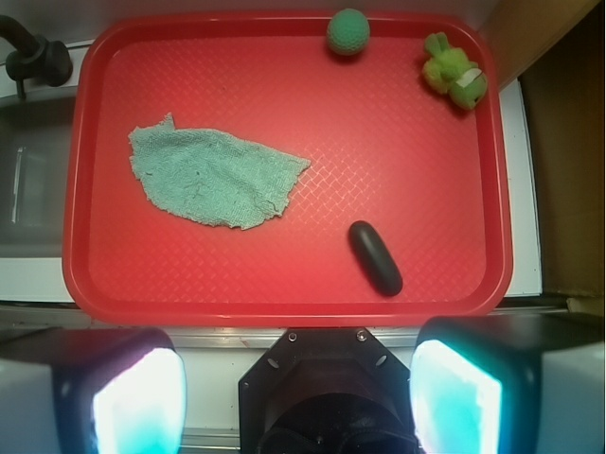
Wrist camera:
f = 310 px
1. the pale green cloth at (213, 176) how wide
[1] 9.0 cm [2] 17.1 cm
[1] 9.0 cm
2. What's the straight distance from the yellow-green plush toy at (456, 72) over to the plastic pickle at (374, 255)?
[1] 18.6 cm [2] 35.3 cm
[1] 18.6 cm
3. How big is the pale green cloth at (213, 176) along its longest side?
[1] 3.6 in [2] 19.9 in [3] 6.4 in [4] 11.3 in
[3] 6.4 in
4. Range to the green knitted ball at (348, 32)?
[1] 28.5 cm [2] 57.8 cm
[1] 28.5 cm
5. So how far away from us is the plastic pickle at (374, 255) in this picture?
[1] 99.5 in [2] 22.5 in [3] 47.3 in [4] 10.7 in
[4] 10.7 in
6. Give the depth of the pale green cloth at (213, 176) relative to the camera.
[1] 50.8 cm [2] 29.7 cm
[2] 29.7 cm
